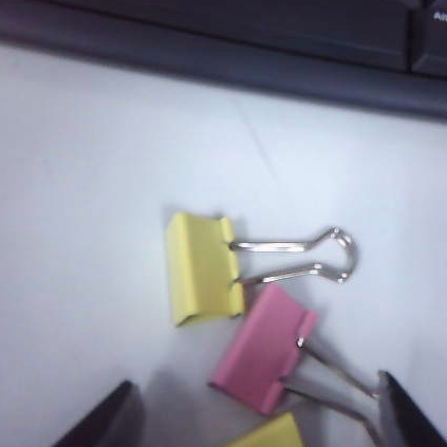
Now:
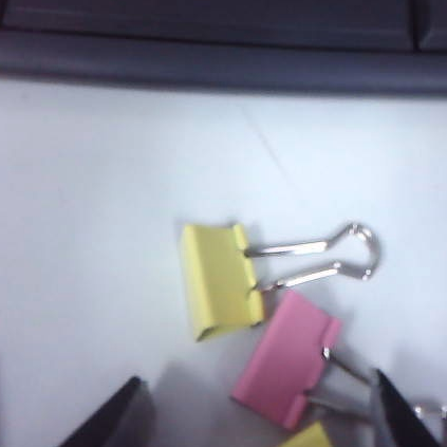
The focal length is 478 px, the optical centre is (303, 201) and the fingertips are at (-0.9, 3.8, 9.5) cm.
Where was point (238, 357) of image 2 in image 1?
[216, 344]
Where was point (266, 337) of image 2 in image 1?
[246, 327]
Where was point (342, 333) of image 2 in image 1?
[317, 326]
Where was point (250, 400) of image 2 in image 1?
[229, 386]
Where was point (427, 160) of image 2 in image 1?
[405, 177]
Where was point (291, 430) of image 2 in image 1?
[266, 415]
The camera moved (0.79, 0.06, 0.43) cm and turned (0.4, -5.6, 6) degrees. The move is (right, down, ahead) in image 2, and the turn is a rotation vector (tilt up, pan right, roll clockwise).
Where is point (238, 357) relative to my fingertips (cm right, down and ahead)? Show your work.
In image 1: (216, 344)
Lens distortion: small
Without the rotation = (216, 344) rotated by (-0.4, 5.6, -6) degrees = (279, 352)
Shift in x = 279 - 238 = 41 px
Pixels from centre = 279 - 303 = -24 px
Depth = (focal length × move right - pixels from centre × move ahead) / shift = (478 × 0.79 - (-24) × 0.43) / 41 = (377.62 - (-10.32)) / 41 = 387.94 / 41 = 9.5 cm
Right of the camera = (x - centre x) × depth / focal length = (238 - 303) × 9.5 / 478 = -1.3 cm
Down from the camera = (y - centre y) × depth / focal length = (357 - 201) × 9.5 / 478 = 3.1 cm
Offset = (right, down, depth) - fingertips = (-1.3, 3.1, 9.5) - (-0.9, 3.8, 9.5) = (-0.4, -0.7, 0.0) cm
Between the fingers? yes
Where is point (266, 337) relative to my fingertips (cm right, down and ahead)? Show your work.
In image 1: (246, 327)
Lens distortion: small
Without the rotation = (246, 327) rotated by (-0.4, 5.6, -6) degrees = (306, 333)
Shift in x = 306 - 266 = 40 px
Pixels from centre = 306 - 303 = 3 px
Depth = (focal length × move right - pixels from centre × move ahead) / shift = (478 × 0.79 - 3 × 0.43) / 40 = (377.62 - 1.29) / 40 = 376.33 / 40 = 9.4 cm
Right of the camera = (x - centre x) × depth / focal length = (266 - 303) × 9.4 / 478 = -0.7 cm
Down from the camera = (y - centre y) × depth / focal length = (337 - 201) × 9.4 / 478 = 2.7 cm
Offset = (right, down, depth) - fingertips = (-0.7, 2.7, 9.4) - (-0.9, 3.8, 9.5) = (0.2, -1.1, -0.1) cm
Between the fingers? maybe
